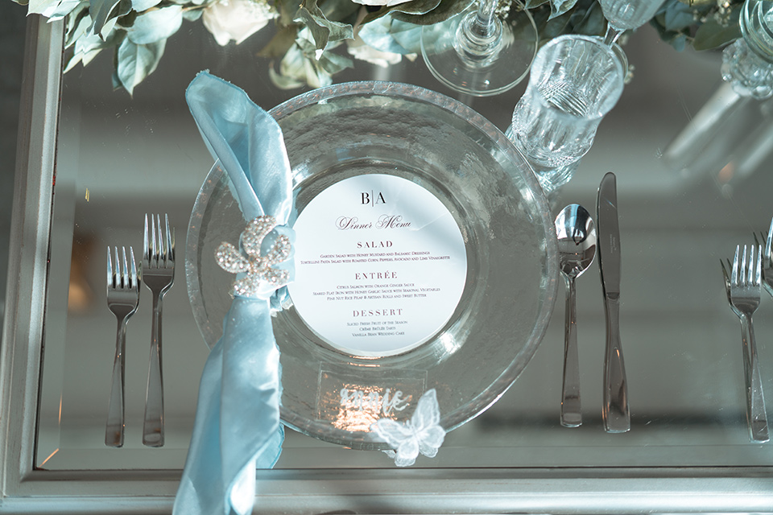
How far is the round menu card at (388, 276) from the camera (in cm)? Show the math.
Opposite edges: (377, 173), (377, 357)
Actual size parallel to the image plane ≈ 19.1 cm
Apparent size = 357 − 173 = 184 px
Focal length ≈ 550 px
Distance = focal length × actual size / apparent size = 550 × 19.1 / 184 = 57.1 cm
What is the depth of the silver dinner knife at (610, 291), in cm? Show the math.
Opposite edges: (607, 173), (615, 432)
Actual size parallel to the image plane ≈ 27.9 cm
Apparent size = √((615 − 607)² + (432 − 173)²) = 259 px
Distance = focal length × actual size / apparent size = 550 × 27.9 / 259 = 59.2 cm
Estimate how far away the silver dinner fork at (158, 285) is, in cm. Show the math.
Opposite edges: (157, 214), (157, 447)
Actual size parallel to the image plane ≈ 25.0 cm
Apparent size = 447 − 214 = 233 px
Distance = focal length × actual size / apparent size = 550 × 25.0 / 233 = 59.0 cm
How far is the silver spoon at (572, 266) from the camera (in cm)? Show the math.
Opposite edges: (574, 204), (580, 425)
Actual size parallel to the image plane ≈ 24.1 cm
Apparent size = √((580 − 574)² + (425 − 204)²) = 221 px
Distance = focal length × actual size / apparent size = 550 × 24.1 / 221 = 60.0 cm
